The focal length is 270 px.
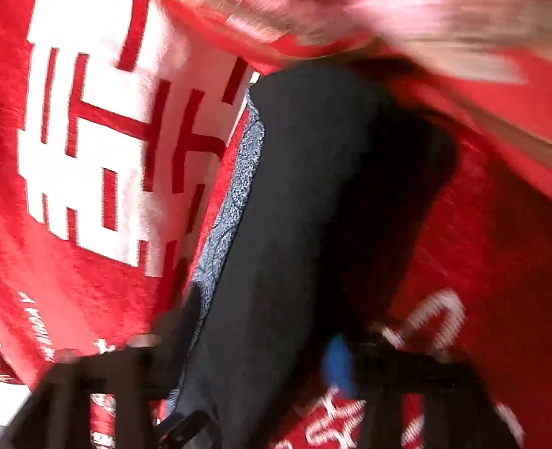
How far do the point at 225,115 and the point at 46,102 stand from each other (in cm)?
20.9

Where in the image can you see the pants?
(306, 182)

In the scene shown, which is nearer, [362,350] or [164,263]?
[362,350]

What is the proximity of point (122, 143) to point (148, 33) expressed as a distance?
110mm

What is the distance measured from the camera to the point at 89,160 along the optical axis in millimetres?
229

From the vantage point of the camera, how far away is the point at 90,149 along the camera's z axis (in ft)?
0.73

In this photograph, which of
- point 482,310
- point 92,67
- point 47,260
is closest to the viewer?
point 482,310

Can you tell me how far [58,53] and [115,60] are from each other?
0.262 ft

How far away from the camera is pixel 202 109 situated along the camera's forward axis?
25.1cm

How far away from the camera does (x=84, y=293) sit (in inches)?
12.73

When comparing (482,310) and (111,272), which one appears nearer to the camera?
(482,310)

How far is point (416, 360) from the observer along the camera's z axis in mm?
64

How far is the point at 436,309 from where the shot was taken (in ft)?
0.25

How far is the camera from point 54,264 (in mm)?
295

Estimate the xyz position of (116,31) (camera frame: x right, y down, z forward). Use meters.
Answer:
(-0.144, -0.179, 0.171)

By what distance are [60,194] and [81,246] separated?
73 mm

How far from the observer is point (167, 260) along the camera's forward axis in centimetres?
32.1

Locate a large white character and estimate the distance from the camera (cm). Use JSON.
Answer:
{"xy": [95, 118], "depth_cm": 20.9}

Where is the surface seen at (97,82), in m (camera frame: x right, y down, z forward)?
(-0.168, -0.136, 0.192)
